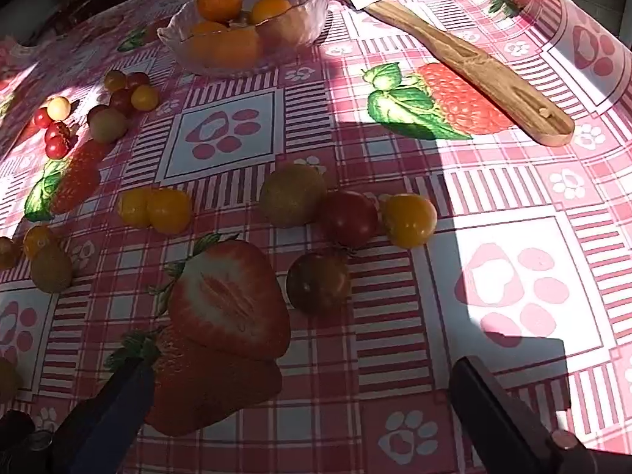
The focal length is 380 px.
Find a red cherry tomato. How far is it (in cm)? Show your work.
Position in the image: (345, 215)
Edges: (317, 213), (378, 225)
Size in the image = √((378 - 317)² + (225 - 213)²) = 62 px
True size ≈ 2.3 cm
Depth = focal length × true size / size in the image = 380 × 2.3 / 62 = 14.1 cm
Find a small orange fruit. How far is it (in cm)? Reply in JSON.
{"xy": [220, 3], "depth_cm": 23.6}
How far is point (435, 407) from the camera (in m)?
0.110
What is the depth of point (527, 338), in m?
0.114
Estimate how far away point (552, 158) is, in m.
0.150
